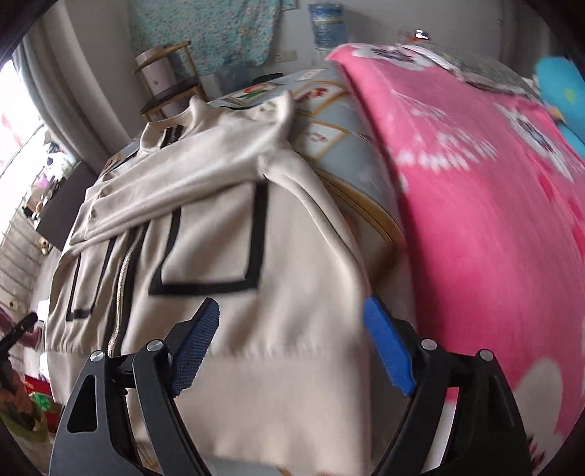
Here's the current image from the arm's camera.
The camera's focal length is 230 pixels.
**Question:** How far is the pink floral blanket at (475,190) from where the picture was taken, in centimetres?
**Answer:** 15 centimetres.

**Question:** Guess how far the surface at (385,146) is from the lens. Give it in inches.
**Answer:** 10 inches.

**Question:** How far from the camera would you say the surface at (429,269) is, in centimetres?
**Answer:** 16 centimetres.

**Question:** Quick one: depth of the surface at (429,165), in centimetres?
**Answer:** 19 centimetres.

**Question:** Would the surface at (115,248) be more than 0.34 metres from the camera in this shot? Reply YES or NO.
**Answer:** NO.

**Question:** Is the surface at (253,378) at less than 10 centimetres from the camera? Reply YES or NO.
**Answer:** NO.

